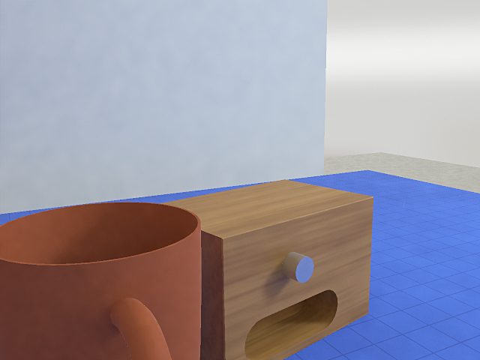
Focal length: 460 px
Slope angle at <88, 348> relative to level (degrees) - 88 deg
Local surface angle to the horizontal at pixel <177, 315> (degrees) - 88 deg
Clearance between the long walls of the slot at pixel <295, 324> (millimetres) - 23 millimeters
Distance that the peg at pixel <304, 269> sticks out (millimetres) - 10 millimeters
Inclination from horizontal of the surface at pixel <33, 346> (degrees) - 88 deg
